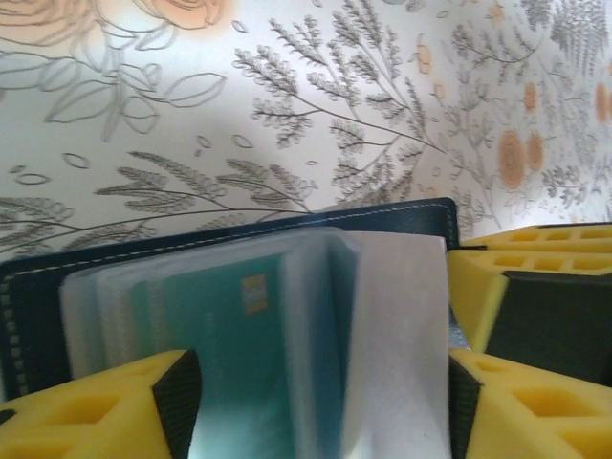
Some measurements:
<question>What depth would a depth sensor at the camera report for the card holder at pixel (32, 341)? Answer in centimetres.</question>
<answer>Depth: 8.5 centimetres.</answer>
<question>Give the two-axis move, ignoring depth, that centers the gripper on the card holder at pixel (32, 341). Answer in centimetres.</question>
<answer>6.6 centimetres left and 1.1 centimetres up to line up with the card holder at pixel (32, 341).</answer>
